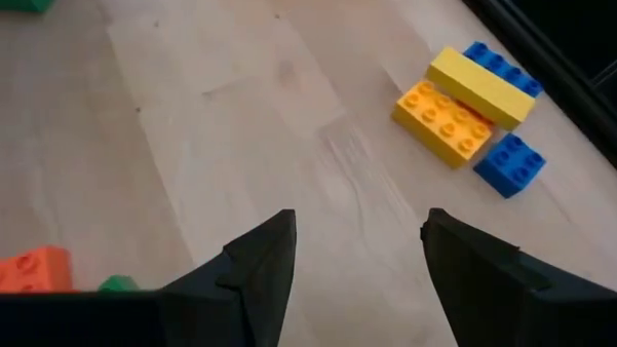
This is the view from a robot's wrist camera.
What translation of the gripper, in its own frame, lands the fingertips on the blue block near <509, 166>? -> Right 111 millimetres; down 24 millimetres; forward 113 millimetres.
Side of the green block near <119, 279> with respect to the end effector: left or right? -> Left.
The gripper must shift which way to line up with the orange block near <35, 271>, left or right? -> Left.
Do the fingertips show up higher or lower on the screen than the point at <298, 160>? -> Lower.
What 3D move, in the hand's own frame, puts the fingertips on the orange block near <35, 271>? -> Left 166 millimetres; down 59 millimetres; forward 48 millimetres.
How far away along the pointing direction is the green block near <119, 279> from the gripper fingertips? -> Around 51 millimetres.
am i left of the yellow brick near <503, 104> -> Yes.
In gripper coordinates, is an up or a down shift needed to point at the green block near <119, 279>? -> Down.
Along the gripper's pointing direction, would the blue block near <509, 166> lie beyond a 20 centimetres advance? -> No.
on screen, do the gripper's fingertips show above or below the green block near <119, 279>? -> Above.
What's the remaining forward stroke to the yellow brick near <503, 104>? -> Around 126 millimetres.
